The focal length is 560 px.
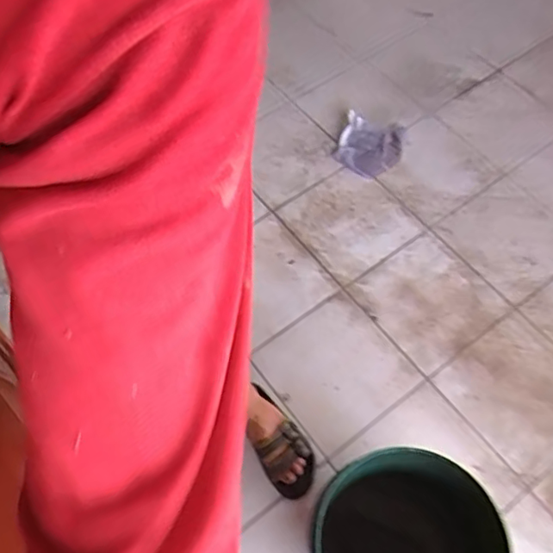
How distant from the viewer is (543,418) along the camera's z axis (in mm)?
1240

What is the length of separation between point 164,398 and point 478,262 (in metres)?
1.308

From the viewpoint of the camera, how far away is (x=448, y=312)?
4.453 ft

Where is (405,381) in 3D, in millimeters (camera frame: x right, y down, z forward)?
(296, 240, 1277)

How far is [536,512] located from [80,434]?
1190mm

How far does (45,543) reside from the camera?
0.258 meters

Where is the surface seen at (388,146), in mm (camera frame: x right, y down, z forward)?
(320, -372, 1584)

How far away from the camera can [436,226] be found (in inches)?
58.98

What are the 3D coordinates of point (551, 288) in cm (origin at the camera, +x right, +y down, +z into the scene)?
(66.8, 3.0, 135.0)

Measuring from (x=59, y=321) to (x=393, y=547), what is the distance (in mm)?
924

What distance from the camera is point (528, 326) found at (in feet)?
4.376

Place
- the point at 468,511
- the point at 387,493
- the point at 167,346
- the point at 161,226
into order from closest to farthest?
the point at 161,226, the point at 167,346, the point at 468,511, the point at 387,493

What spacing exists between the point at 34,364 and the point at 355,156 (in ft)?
4.750

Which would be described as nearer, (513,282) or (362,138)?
(513,282)

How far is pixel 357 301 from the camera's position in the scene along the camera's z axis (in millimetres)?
1387

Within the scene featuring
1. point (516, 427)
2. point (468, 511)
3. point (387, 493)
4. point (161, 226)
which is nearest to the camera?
point (161, 226)

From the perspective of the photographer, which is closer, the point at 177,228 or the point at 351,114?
the point at 177,228

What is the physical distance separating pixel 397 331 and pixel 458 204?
1.339 ft

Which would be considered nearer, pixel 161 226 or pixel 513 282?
pixel 161 226

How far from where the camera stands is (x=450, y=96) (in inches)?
66.30

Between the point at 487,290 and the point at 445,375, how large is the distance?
250 millimetres

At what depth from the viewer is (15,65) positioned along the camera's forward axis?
0.540 feet

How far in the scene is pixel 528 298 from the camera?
135.0 cm
